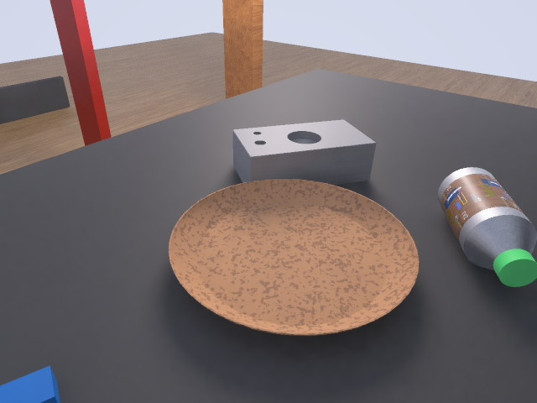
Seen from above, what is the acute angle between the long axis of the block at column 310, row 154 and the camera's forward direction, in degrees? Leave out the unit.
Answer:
71
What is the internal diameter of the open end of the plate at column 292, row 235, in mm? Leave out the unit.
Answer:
223
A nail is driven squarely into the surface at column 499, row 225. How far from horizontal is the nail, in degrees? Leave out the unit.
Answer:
50
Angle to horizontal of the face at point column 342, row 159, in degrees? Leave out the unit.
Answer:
90
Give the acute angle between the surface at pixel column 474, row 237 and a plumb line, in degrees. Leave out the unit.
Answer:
13
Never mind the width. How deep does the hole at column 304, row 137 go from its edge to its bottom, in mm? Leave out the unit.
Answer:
11
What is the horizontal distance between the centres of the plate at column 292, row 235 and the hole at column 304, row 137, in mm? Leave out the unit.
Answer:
173
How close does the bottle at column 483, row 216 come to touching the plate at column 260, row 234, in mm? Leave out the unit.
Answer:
44
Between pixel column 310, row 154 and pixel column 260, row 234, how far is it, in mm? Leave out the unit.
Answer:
128
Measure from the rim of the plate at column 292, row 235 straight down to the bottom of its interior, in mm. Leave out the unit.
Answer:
18
